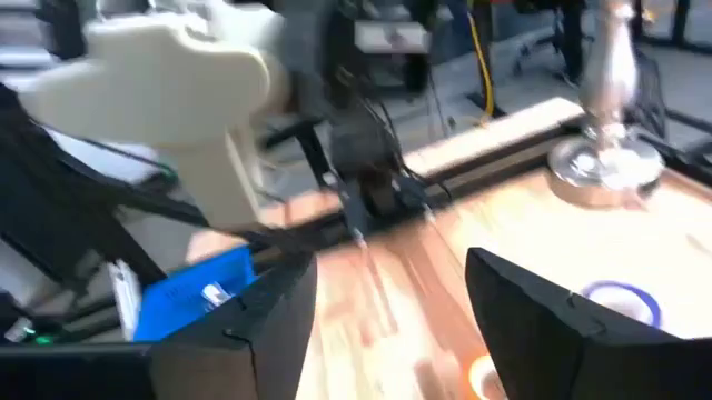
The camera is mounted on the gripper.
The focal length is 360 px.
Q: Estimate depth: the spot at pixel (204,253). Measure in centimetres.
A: approximately 63.8 cm
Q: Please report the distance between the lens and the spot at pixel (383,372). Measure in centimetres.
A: approximately 36.8 cm
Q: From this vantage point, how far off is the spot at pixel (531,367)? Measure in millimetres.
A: approximately 73 mm
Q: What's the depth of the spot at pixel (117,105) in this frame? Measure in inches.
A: approximately 5.3 in
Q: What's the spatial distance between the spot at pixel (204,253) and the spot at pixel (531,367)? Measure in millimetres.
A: approximately 651 mm
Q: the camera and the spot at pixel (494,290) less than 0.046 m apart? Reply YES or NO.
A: NO
